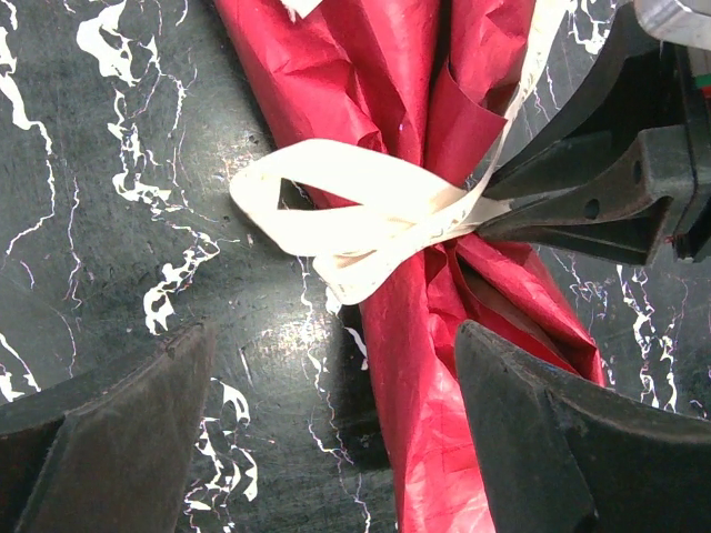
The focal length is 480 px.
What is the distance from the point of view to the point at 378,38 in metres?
0.22

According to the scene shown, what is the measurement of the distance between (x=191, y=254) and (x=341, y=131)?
118 millimetres

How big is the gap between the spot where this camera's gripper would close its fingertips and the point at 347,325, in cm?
16.2

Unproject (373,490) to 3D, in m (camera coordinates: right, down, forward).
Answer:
(0.012, 0.153, 0.325)

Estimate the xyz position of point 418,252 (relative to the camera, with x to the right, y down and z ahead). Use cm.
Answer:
(3.1, -0.7, 23.8)

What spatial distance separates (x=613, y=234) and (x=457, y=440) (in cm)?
11.7

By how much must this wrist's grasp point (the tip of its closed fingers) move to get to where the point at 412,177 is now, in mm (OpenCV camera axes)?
(33, -60, 71)

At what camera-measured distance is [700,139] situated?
14.4cm

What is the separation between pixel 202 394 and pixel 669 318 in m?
0.38

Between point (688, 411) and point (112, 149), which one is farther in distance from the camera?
point (688, 411)

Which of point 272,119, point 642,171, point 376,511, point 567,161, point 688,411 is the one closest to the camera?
point 642,171

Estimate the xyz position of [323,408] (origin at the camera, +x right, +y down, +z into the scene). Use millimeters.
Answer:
(-21, 92, 311)

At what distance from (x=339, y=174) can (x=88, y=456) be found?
0.544ft

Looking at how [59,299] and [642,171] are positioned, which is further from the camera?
[59,299]

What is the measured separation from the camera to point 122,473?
0.288 feet

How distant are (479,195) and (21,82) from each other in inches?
9.70

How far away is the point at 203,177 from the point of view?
27.8cm

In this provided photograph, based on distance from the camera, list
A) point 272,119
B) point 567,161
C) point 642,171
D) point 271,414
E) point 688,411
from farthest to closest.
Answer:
point 688,411
point 271,414
point 272,119
point 567,161
point 642,171

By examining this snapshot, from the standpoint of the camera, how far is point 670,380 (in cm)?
38.4

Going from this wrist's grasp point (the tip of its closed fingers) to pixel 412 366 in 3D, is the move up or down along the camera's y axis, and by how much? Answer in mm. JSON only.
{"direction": "down", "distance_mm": 30}

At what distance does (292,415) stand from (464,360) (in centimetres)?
19.3

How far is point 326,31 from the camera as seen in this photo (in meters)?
0.24

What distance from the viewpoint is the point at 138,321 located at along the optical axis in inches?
10.85

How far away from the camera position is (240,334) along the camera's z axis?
29.2cm

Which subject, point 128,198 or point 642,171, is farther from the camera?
point 128,198

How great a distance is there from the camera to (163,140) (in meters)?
0.27

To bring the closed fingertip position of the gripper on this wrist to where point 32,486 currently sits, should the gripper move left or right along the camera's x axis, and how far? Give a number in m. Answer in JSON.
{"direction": "left", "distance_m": 0.036}
